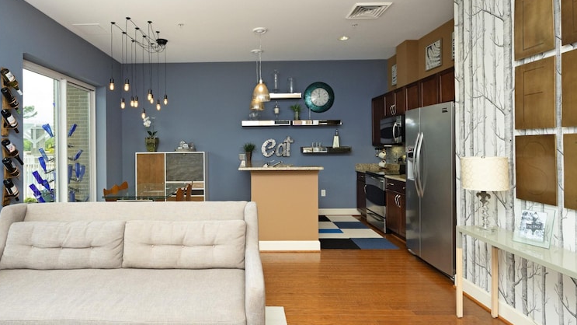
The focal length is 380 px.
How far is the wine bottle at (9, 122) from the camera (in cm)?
377.9
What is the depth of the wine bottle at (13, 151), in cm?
375.0
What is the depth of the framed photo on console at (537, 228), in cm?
240.0
